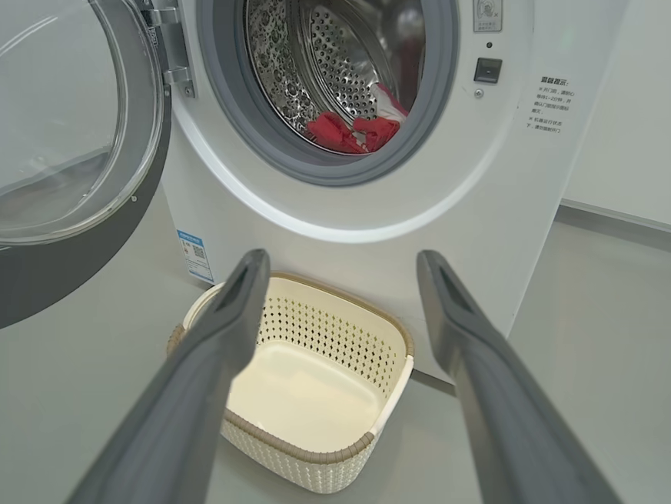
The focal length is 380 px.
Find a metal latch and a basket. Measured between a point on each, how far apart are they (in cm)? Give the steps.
Metal latch: at (176, 48), depth ≈ 47.7 cm
Basket: at (316, 391), depth ≈ 56.5 cm
Offset in the image plane ≈ 50.2 cm
Depth offset = 56.5 - 47.7 = 8.8 cm
Distance = √(offset in the image plane² + depth offset²) = √(50.2² + 8.8²) = 51.0 cm
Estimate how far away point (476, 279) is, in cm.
43.3
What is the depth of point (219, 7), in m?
0.442
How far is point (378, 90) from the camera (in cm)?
48.0
